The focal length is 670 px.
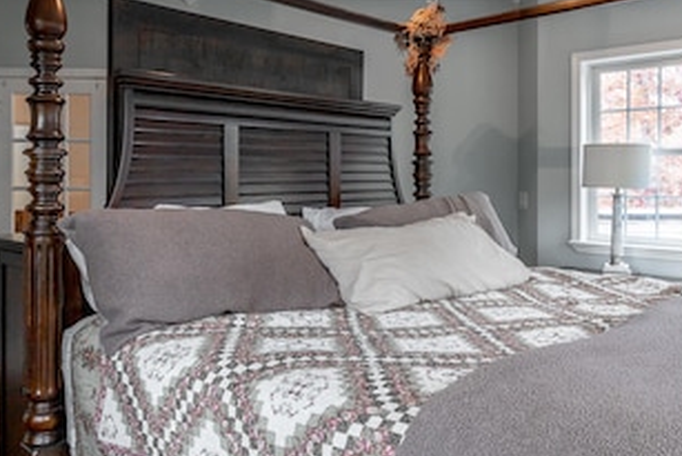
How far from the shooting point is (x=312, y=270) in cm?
211

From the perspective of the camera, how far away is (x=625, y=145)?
11.9 feet

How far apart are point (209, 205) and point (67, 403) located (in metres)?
0.91

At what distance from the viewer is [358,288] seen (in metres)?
2.07

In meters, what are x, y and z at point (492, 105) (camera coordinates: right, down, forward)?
(1.06, -0.86, 4.63)

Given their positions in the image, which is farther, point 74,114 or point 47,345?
point 74,114

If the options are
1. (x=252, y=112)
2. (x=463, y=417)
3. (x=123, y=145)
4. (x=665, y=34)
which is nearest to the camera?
(x=463, y=417)

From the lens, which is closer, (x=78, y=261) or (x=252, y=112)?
(x=78, y=261)

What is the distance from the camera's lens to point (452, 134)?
4.65m

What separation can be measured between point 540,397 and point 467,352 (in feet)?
1.50

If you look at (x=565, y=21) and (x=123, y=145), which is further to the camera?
(x=565, y=21)

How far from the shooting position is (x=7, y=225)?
4622mm

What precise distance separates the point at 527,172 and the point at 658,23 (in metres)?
1.22

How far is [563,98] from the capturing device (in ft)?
14.0

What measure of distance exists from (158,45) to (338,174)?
0.99 m

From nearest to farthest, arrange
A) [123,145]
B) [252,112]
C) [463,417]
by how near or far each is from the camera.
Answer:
[463,417]
[123,145]
[252,112]

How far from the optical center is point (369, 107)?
10.4 ft

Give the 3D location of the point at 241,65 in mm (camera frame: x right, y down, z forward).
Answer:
(-412, -679, 2789)

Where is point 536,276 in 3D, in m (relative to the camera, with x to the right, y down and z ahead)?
(0.77, 0.19, 2.64)

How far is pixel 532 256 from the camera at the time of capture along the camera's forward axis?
4501mm

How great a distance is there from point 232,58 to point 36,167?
3.66 feet

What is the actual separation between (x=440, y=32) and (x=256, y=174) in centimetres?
122

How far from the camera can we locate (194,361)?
58.0 inches
